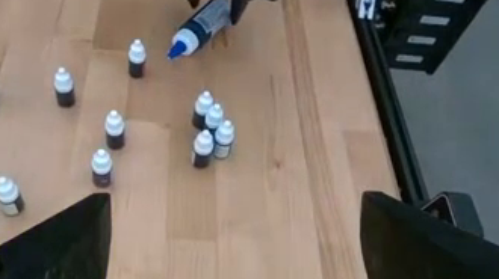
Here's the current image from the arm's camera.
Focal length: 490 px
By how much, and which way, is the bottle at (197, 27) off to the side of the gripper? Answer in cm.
Left: 0.8cm.
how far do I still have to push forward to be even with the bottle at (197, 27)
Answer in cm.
42.5cm.
